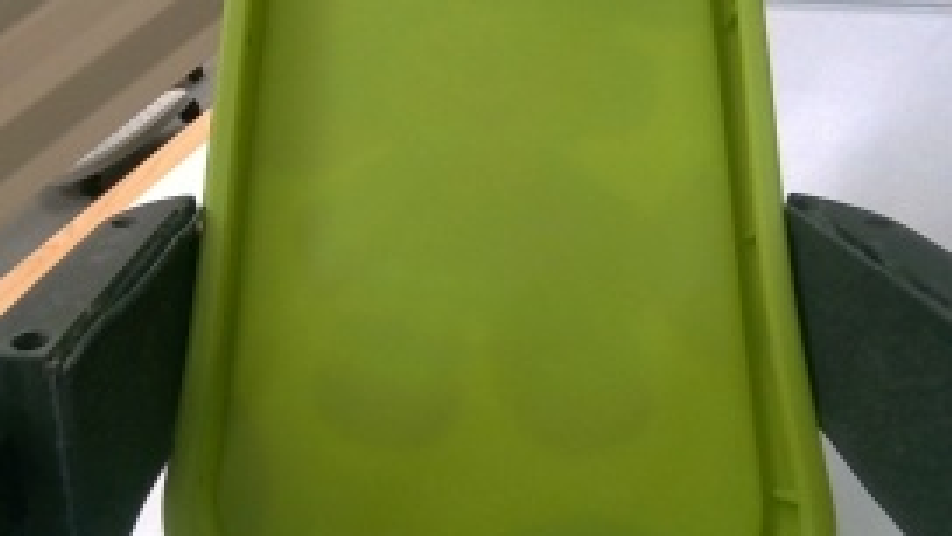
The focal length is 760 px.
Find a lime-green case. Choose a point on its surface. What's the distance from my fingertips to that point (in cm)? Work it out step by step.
Where the fingertips would meet: pixel (471, 246), depth ≈ 11.4 cm
Lime-green case: pixel (502, 432), depth ≈ 8.7 cm
Forward = object depth − fingertip depth = 8.7 − 11.4 = -2.7 cm
Right of the fingertips ≈ 0.1 cm
Down from the fingertips ≈ 2.0 cm
Distance = √(forward² + right² + down²) = √((-2.7)² + 0.1² + 2.0²) = 3.4 cm
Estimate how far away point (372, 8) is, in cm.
10.3
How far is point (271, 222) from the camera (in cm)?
9.4
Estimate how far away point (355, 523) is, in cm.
8.4
